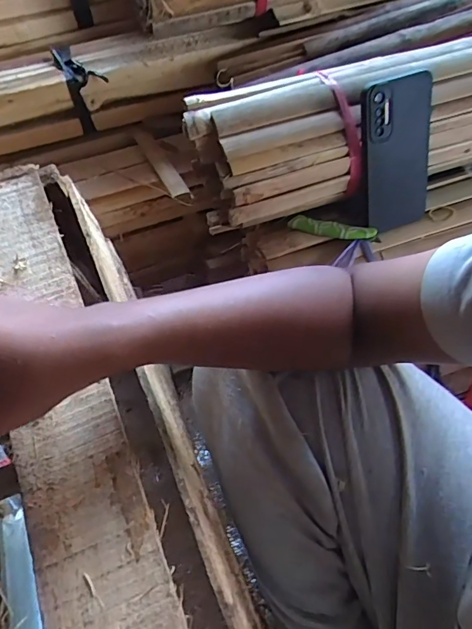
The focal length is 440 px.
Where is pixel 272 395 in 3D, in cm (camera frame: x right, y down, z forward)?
(3.2, 7.2, 39.2)

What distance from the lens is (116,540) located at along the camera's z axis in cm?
28.0

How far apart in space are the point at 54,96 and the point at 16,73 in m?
0.068

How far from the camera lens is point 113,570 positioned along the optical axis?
27.1cm

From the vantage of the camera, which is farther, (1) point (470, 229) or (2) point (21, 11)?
(2) point (21, 11)

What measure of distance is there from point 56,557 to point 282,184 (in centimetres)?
38.0

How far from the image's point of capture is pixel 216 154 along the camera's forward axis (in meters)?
0.453

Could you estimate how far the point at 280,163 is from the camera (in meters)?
0.454

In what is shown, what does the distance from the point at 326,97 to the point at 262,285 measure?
0.787 feet

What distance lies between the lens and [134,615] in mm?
259

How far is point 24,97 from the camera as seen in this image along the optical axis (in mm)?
620

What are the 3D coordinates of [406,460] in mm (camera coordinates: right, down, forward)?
(154, 132, 399)

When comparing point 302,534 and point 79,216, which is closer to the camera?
point 302,534

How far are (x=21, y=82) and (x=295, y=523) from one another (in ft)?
2.211

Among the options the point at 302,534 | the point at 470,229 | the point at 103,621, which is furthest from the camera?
the point at 470,229

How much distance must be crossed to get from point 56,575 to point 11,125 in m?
0.617

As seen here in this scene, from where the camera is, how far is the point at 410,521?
0.388 metres

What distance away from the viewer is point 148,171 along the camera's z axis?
65.1 centimetres

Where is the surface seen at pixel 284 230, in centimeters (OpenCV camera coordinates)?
(5.8, -10.0, 52.4)

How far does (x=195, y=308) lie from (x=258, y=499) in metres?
0.204

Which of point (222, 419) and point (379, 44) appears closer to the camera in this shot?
point (222, 419)

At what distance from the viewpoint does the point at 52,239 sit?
15.87 inches

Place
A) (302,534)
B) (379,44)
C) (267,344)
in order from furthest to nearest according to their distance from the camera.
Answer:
(379,44), (302,534), (267,344)
